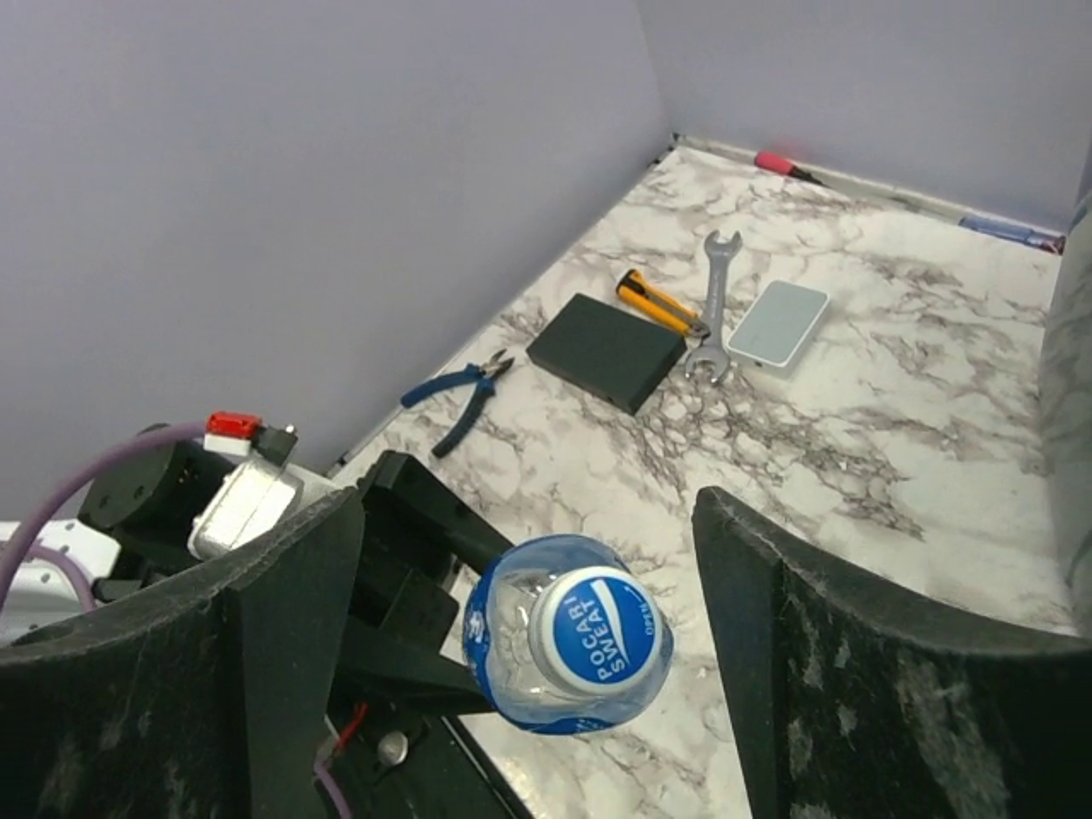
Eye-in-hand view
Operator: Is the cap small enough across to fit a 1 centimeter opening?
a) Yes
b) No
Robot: b
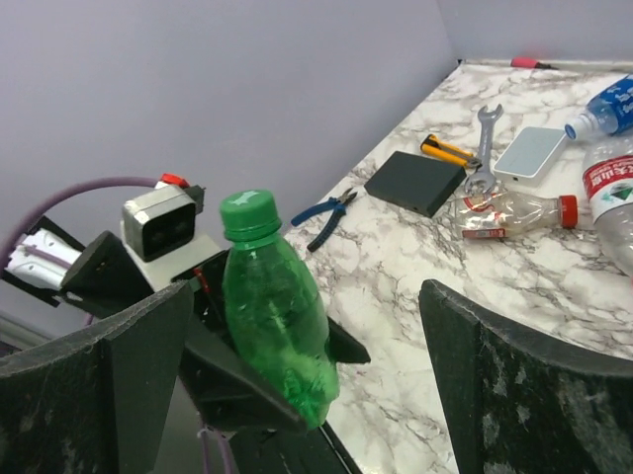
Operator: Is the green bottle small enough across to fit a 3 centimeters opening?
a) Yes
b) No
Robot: b
